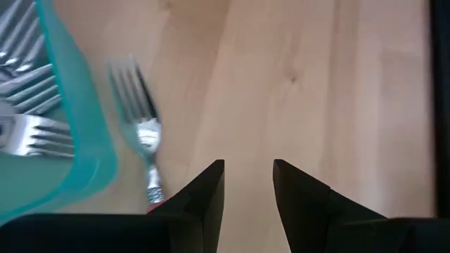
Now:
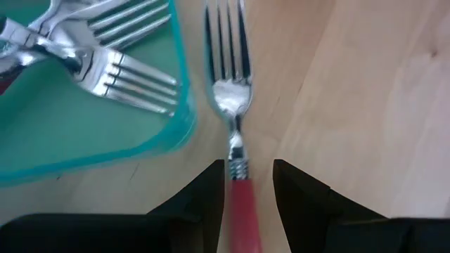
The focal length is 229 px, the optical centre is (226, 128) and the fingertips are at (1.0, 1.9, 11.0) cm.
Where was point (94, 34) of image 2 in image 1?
[12, 105]
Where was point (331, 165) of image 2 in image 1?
[231, 176]
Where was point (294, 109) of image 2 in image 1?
[197, 137]
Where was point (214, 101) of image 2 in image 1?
[131, 142]
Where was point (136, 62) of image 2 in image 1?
[54, 121]
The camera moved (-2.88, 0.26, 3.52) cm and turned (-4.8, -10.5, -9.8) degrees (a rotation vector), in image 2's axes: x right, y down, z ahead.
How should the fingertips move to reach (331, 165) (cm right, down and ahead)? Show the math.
In image 1: (231, 176)
Lens distortion: small
With the camera's turn undone = (231, 176) rotated by (4.8, 10.5, 9.8) degrees = (266, 161)
Parallax in x = 266 − 331 = -65 px
Pixels from centre = 266 − 226 = 40 px
Depth = (focal length × move right − pixels from centre × move ahead) / parallax = (229 × (-2.88) − 40 × 3.52) / (-65) = (-659.52 − 140.8) / (-65) = -800.32 / (-65) = 12.3 cm
Right of the camera = (x − centre x) × depth / focal length = (331 − 226) × 12.3 / 229 = 5.6 cm
Down from the camera = (y − centre y) × depth / focal length = (165 − 128) × 12.3 / 229 = 2.0 cm
From the fingertips = (right, down, depth) − fingertips = (5.6, 2.0, 12.3) − (1.0, 1.9, 11.0) = (4.6, 0.1, 1.3) cm
Between the fingers? maybe
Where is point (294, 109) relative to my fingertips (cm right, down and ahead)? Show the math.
In image 1: (197, 137)
Lens distortion: small
With the camera's turn undone = (197, 137) rotated by (4.8, 10.5, 9.8) degrees = (239, 116)
Parallax in x = 239 − 294 = -55 px
Pixels from centre = 239 − 226 = 13 px
Depth = (focal length × move right − pixels from centre × move ahead) / parallax = (229 × (-2.88) − 13 × 3.52) / (-55) = (-659.52 − 45.76) / (-55) = -705.28 / (-55) = 12.8 cm
Right of the camera = (x − centre x) × depth / focal length = (294 − 226) × 12.8 / 229 = 3.8 cm
Down from the camera = (y − centre y) × depth / focal length = (109 − 128) × 12.8 / 229 = -1.1 cm
From the fingertips = (right, down, depth) − fingertips = (3.8, -1.1, 12.8) − (1.0, 1.9, 11.0) = (2.8, -3.0, 1.8) cm
Between the fingers? no
